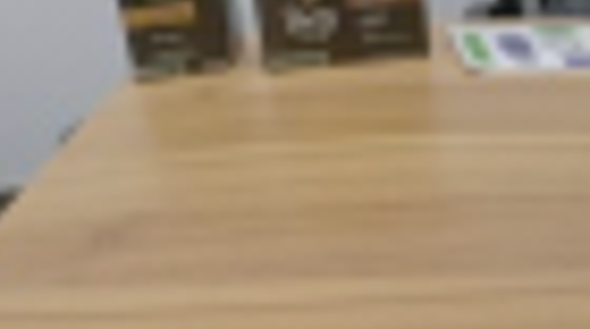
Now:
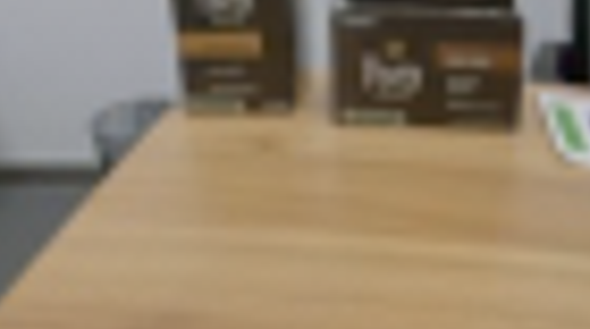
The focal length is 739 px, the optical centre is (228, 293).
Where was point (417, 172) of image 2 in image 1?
[339, 95]
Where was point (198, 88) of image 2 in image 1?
[144, 59]
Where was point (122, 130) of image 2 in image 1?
hidden
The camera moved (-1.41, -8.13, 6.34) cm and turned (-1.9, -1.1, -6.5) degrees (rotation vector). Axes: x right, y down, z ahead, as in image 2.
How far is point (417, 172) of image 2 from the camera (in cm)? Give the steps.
In image 1: (339, 95)
Lens distortion: too large to triangulate
Depth by eye: about 50.7 cm
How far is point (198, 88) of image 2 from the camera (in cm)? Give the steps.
In image 1: (144, 59)
Lens distortion: too large to triangulate
Depth by eye: about 60.3 cm
